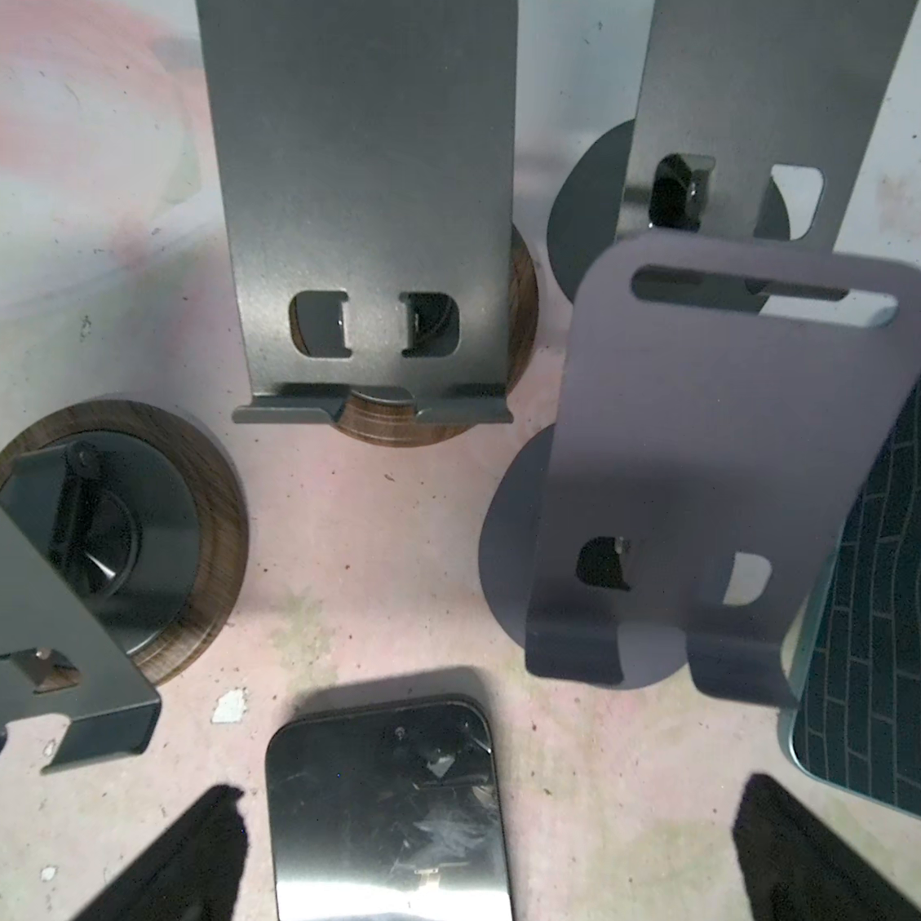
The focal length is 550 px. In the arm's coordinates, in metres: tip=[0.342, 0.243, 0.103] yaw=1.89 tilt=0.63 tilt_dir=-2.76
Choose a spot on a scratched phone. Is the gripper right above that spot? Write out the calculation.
Scratched phone: at (384, 808)
Where the gripper would land: (487, 704)
Gap right in the image ≈ -0.032 m
Gap up in the image ≈ -0.029 m
Image right, in the arm's axes = (cos(yaw), sin(yaw)) = (cos(1.89), sin(1.89)) = (-0.314, 0.949)
Image up, in the arm's axes = (-sin(yaw), cos(yaw)) = (-0.949, -0.314)
Move = gap right * image right + gap up * image up = -0.032 * (-0.314, 0.949) + (-0.029) * (-0.949, -0.314) = (0.038, -0.021) m
Goal = tip + move = (0.342, 0.243) + (0.038, -0.021) = (0.380, 0.222) m
Length of the move = sqrt(0.038^2 + (-0.021)^2) = 0.043 m
Lined up (within 0.02 m)? 0.043 >= 0.02, so no
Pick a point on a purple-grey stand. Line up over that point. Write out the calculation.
Purple-grey stand: at (706, 455)
Where the gripper would land: (487, 704)
Gap right in the image ≈ 0.043 m
Gap up in the image ≈ 0.057 m
Image right, in the arm's axes = (cos(yaw), sin(yaw)) = (cos(1.89), sin(1.89)) = (-0.314, 0.949)
Image up, in the arm's axes = (-sin(yaw), cos(yaw)) = (-0.949, -0.314)
Move = gap right * image right + gap up * image up = 0.043 * (-0.314, 0.949) + 0.057 * (-0.949, -0.314) = (-0.068, 0.023) m
Goal = tip + move = (0.342, 0.243) + (-0.068, 0.023) = (0.274, 0.266) m
Length of the move = sqrt((-0.068)^2 + 0.023^2) = 0.072 m
Lined up already (within 0.02 m)? 0.072 >= 0.02, so no
